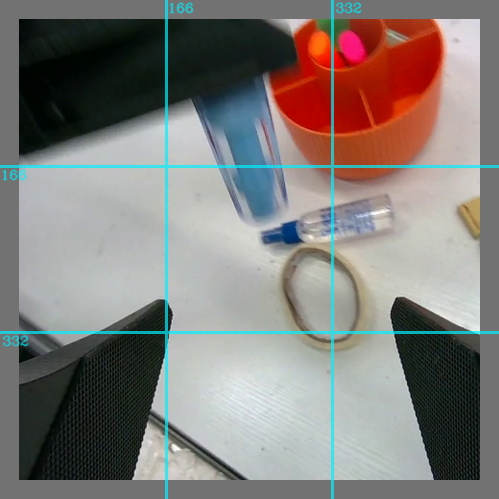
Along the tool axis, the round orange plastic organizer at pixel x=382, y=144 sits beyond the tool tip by 18.8 cm.
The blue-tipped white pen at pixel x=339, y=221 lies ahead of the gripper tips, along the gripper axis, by 17.1 cm.
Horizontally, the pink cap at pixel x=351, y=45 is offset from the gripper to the right.
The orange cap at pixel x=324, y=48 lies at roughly 29.1 cm from the camera.
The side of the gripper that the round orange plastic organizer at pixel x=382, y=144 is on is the right.
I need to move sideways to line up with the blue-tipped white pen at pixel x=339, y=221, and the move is 5.3 cm to the right.
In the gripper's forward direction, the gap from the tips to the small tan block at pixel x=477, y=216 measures 15.4 cm.
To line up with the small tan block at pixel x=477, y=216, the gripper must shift right.
